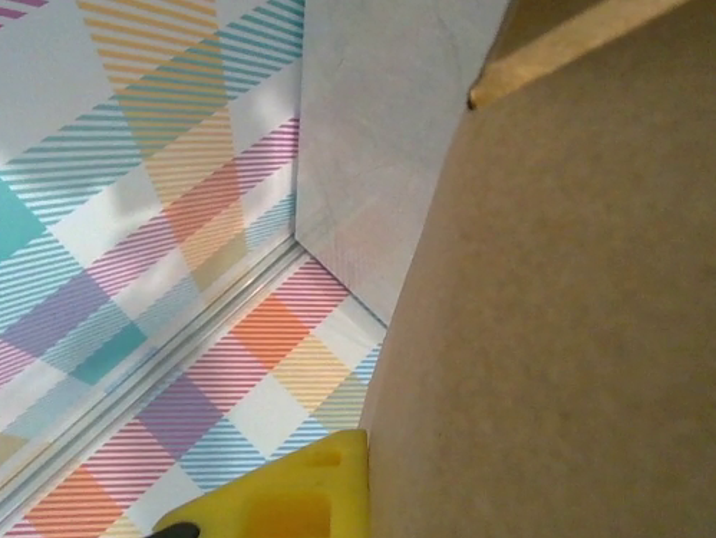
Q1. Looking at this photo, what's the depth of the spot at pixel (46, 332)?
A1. About 0.531 m.

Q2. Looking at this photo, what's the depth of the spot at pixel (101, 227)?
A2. About 0.472 m.

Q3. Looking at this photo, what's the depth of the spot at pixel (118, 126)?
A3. About 0.395 m.

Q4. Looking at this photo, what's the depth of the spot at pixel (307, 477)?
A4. About 0.075 m.

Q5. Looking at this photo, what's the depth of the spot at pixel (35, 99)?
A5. About 0.323 m.

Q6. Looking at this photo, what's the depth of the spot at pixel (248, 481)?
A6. About 0.074 m.

